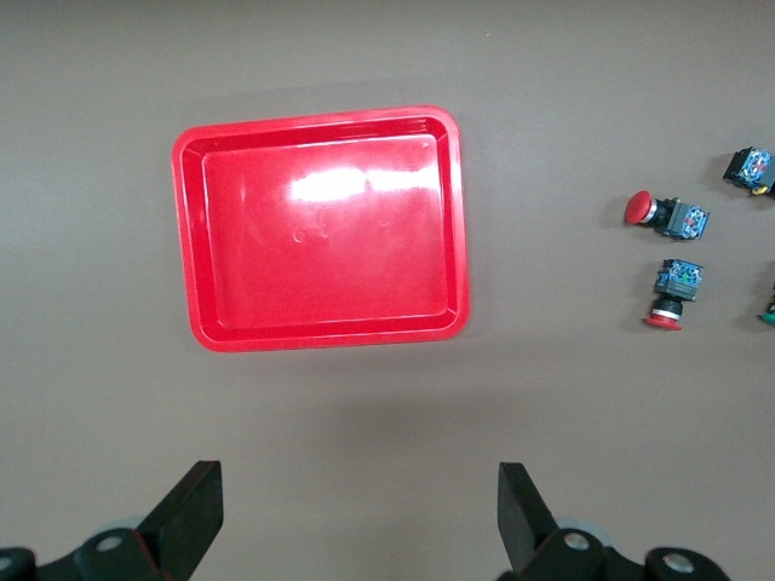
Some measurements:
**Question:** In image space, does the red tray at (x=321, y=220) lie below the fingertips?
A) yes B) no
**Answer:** B) no

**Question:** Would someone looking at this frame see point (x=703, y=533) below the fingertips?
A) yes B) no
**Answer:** A) yes

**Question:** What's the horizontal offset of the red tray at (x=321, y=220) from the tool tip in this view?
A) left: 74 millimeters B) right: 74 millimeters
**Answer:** A) left: 74 millimeters

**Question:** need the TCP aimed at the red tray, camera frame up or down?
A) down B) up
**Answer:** B) up

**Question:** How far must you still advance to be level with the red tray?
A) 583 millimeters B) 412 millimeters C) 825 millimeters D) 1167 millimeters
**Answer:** B) 412 millimeters

